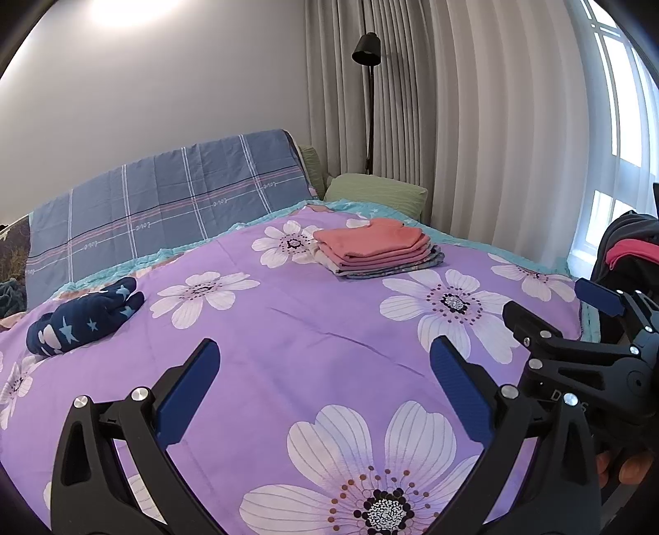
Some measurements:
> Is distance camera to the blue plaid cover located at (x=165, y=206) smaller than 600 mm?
no
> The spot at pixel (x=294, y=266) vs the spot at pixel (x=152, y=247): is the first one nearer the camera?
yes
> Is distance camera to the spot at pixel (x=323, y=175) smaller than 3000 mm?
yes
